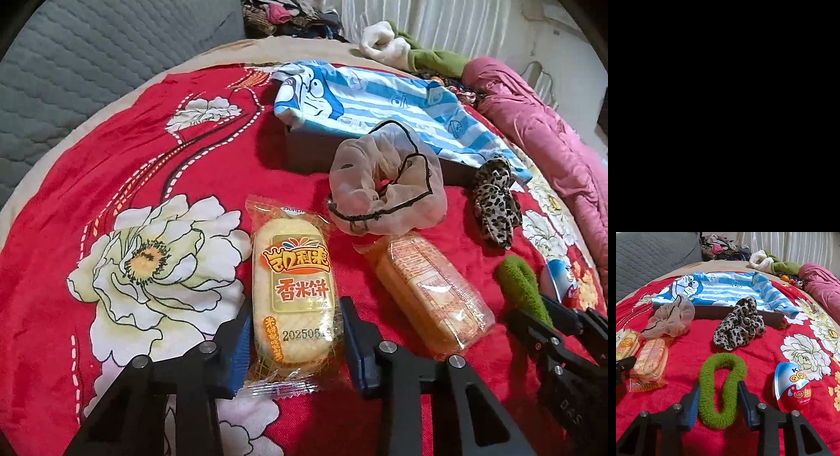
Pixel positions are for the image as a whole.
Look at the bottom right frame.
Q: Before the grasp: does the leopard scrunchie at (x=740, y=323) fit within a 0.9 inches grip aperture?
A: no
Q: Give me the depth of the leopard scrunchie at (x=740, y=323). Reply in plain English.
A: Along the camera's viewing axis, the leopard scrunchie at (x=740, y=323) is 6.4 inches out.
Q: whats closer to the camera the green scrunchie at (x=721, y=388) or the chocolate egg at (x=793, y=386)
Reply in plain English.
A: From the camera's viewpoint, the closer of the green scrunchie at (x=721, y=388) and the chocolate egg at (x=793, y=386) is the chocolate egg.
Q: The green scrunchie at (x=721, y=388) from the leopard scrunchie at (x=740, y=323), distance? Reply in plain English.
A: The estimated distance from the leopard scrunchie at (x=740, y=323) to the green scrunchie at (x=721, y=388) is 3.8 inches.
